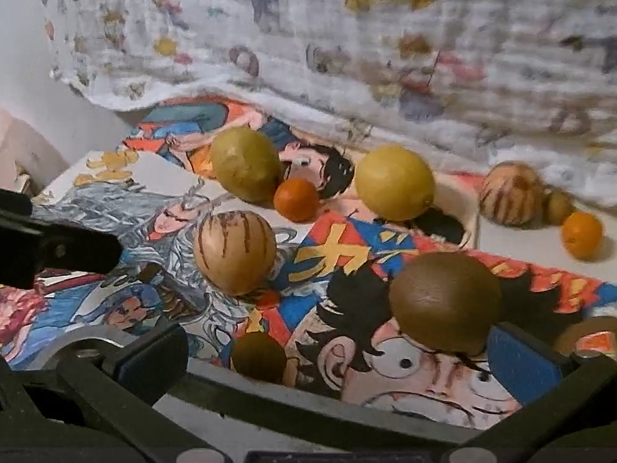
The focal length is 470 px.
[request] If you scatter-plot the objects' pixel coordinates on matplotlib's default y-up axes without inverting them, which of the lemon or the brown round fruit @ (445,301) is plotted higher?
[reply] the brown round fruit
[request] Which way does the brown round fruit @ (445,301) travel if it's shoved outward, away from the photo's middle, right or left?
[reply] right
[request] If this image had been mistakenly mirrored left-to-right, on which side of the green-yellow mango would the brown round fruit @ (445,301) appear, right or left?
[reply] left
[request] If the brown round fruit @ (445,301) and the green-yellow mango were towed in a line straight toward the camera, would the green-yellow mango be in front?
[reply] no
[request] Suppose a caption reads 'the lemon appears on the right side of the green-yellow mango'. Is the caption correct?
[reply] yes
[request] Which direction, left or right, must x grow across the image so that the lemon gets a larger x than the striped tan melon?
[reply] right
